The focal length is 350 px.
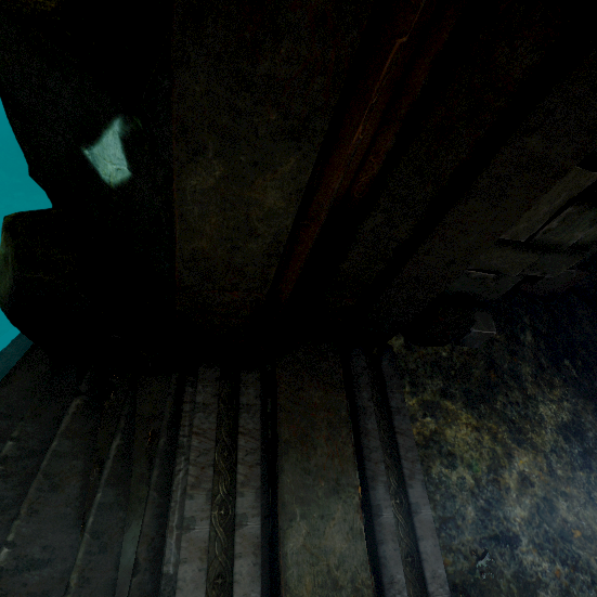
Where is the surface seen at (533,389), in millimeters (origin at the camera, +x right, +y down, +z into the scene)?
(2515, 970, 3680)

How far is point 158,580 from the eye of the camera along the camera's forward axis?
2249 mm

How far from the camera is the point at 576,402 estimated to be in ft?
12.4

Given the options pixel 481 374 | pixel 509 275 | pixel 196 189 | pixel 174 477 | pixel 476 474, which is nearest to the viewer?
pixel 196 189

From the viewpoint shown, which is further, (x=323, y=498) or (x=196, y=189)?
(x=323, y=498)

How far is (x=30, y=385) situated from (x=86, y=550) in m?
2.00

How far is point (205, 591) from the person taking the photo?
2006mm

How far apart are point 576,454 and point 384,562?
237cm

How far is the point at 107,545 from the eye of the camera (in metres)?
2.48

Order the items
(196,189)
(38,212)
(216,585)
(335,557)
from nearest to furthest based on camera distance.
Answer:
(196,189) → (216,585) → (335,557) → (38,212)

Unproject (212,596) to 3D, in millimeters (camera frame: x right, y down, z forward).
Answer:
(-500, 1742, 2027)

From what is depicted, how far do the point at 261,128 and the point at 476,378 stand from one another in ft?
10.6

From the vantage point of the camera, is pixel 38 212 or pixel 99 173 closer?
pixel 99 173

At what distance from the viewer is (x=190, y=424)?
2603 millimetres

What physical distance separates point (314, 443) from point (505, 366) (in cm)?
234

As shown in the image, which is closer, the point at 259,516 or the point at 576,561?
the point at 259,516

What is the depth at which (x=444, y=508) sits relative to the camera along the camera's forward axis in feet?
8.96

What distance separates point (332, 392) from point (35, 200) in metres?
6.24

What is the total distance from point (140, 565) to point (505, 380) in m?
3.55

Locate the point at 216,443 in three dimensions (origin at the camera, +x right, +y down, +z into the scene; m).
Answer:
(-0.59, 1.04, 2.48)

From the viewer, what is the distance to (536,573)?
2602 mm

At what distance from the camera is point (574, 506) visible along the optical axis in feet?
9.85

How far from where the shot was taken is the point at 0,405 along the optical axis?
352 cm
